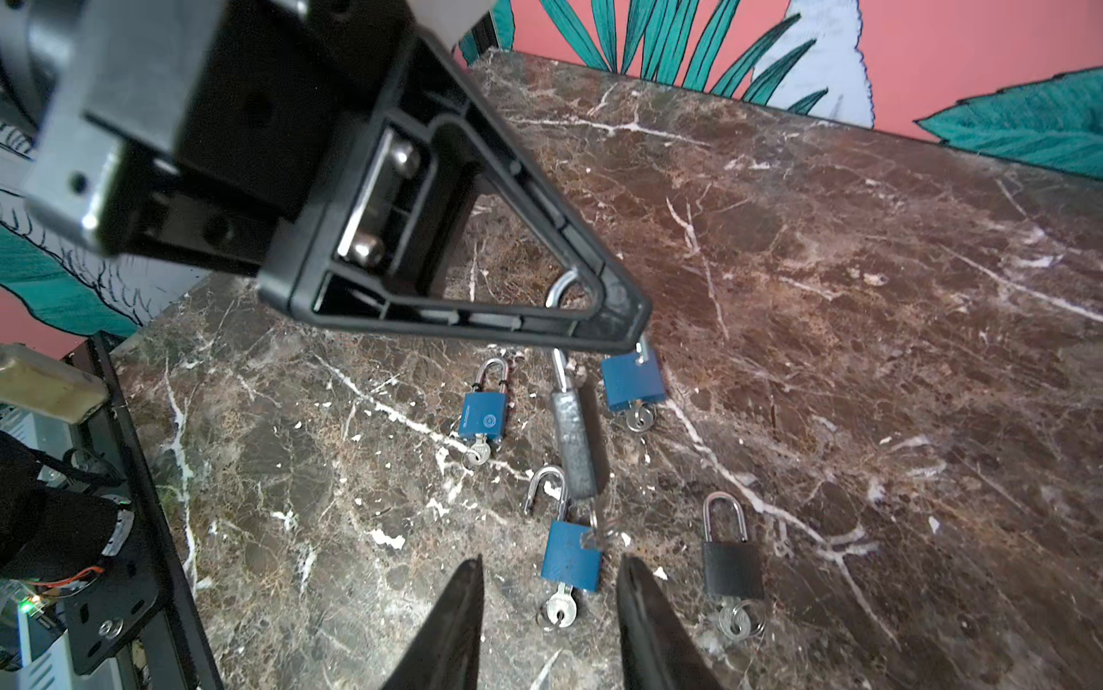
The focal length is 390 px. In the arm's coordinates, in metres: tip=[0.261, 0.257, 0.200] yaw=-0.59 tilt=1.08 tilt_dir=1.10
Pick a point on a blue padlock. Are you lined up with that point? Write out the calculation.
Blue padlock: at (629, 372)
Spot straight below the gripper: (603, 616)
Gap right in the picture ≈ 0.036 m
Gap up in the picture ≈ 0.151 m
Picture right, in the arm's axes = (cos(yaw), sin(yaw)) = (cos(-0.59), sin(-0.59)) = (0.831, -0.556)
Picture up, in the arm's axes = (-sin(yaw), cos(yaw)) = (0.556, 0.831)
Move = gap right × picture right + gap up × picture up = 0.036 × (0.831, -0.556) + 0.151 × (0.556, 0.831) = (0.114, 0.105) m
Goal = tip + move = (0.261, 0.257) + (0.114, 0.105) = (0.375, 0.362) m
Distance to move = √(0.114² + 0.105²) = 0.155 m
Lined up (within 0.02 m)? 0.155 ≥ 0.02, so no
